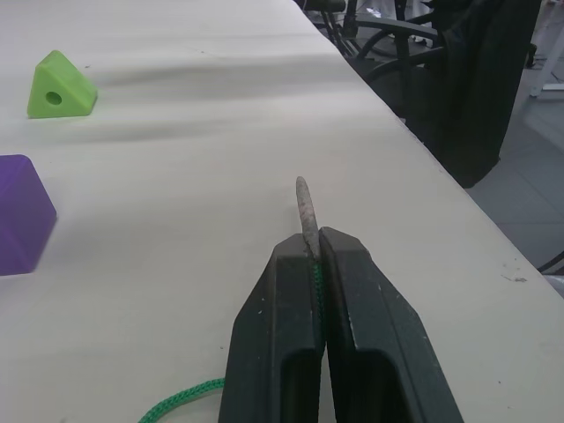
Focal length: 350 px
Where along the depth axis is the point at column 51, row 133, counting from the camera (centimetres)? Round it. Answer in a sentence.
The point at column 51, row 133 lies at roughly 19cm from the camera.
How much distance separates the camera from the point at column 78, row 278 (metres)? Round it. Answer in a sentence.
The distance between the lens and the point at column 78, row 278 is 0.12m.
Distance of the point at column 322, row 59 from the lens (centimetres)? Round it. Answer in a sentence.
Relative to the camera, the point at column 322, row 59 sits at a depth of 30cm.
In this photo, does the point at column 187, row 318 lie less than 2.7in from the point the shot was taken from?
No.
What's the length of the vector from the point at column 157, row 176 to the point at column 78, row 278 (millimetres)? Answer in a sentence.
The direct distance between the point at column 157, row 176 and the point at column 78, row 278 works out to 61mm.
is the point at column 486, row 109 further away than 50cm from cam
Yes.
